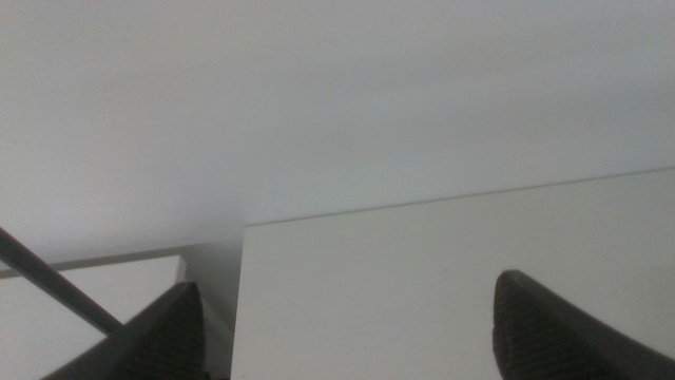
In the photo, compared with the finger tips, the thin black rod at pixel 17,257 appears higher.
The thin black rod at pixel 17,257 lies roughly 416 mm from the fingertips.
